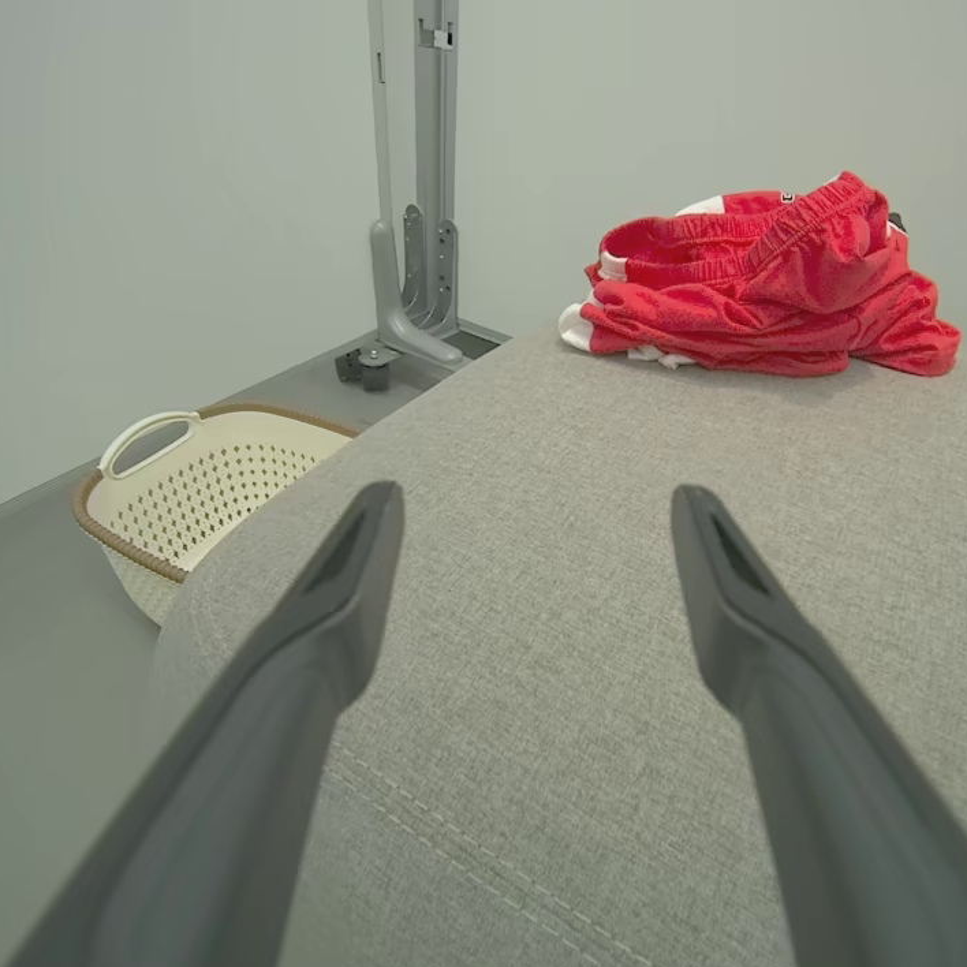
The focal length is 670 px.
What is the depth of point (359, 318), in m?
1.006
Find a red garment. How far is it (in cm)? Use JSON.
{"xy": [773, 288], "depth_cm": 35.0}
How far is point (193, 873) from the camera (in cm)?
5.5
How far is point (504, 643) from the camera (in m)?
0.245
